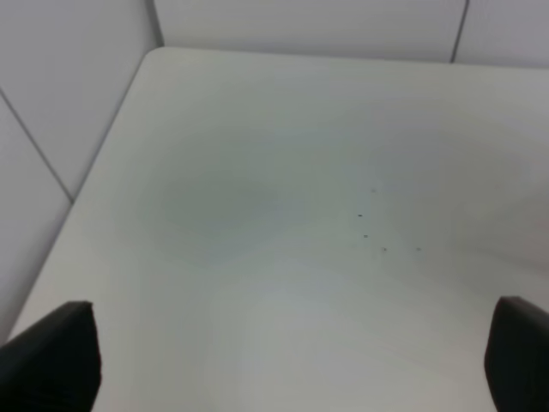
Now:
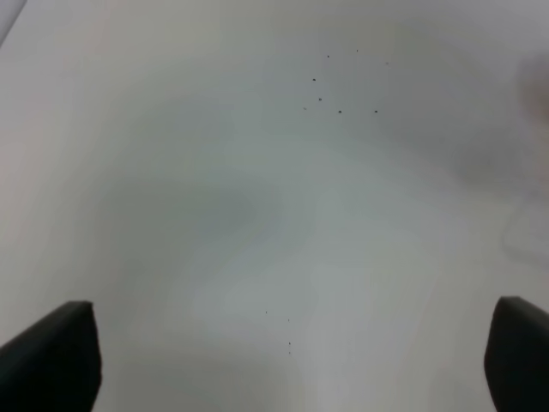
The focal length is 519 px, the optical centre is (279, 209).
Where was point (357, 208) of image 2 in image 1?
[401, 351]
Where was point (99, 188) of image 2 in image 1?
[158, 335]
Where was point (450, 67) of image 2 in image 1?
[487, 197]
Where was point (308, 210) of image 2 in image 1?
[353, 355]
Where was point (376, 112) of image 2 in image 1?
[415, 246]
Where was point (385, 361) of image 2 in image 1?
out of view
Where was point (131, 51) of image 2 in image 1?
[186, 193]
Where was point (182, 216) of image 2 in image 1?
[234, 363]
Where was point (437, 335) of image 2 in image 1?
out of view
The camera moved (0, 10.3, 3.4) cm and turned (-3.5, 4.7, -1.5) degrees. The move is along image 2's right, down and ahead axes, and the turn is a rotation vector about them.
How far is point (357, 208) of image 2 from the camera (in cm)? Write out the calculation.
Match in image 1: (401, 351)
Lens distortion: small
Corrected for the turn = (401, 351) rotated by (3.5, -4.7, 1.5) degrees = (352, 318)
Shift in y = 318 − 208 = 110 px
Pixels from centre = 318 − 209 = 109 px
Depth = (focal length × move down − pixels from centre × move ahead) / shift = (519 × 10.3 − 109 × 3.4) / 110 = (5345.7 − 370.6) / 110 = 4975.1 / 110 = 45.2 cm
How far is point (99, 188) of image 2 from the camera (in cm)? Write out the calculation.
Match in image 1: (158, 335)
Lens distortion: small
Corrected for the turn = (158, 335) rotated by (3.5, -4.7, 1.5) degrees = (111, 301)
Shift in y = 301 − 188 = 113 px
Pixels from centre = 301 − 209 = 92 px
Depth = (focal length × move down − pixels from centre × move ahead) / shift = (519 × 10.3 − 92 × 3.4) / 113 = (5345.7 − 312.8) / 113 = 5032.9 / 113 = 44.5 cm
